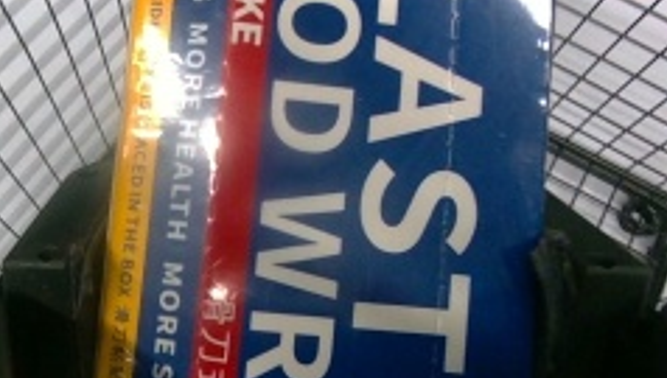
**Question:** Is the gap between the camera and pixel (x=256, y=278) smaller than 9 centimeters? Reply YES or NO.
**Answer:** YES

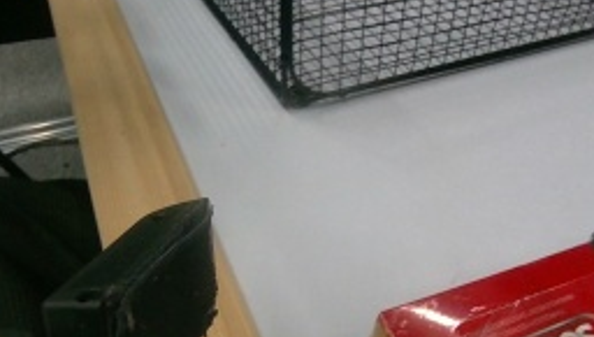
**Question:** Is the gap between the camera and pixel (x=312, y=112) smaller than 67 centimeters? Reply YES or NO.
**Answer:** YES

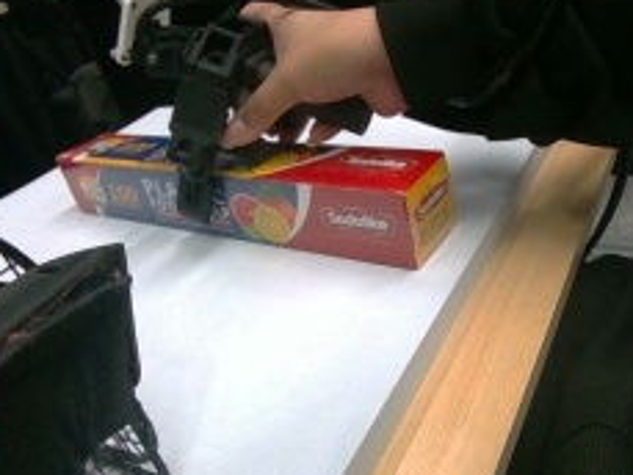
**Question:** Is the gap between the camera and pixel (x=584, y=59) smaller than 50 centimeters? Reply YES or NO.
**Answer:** YES

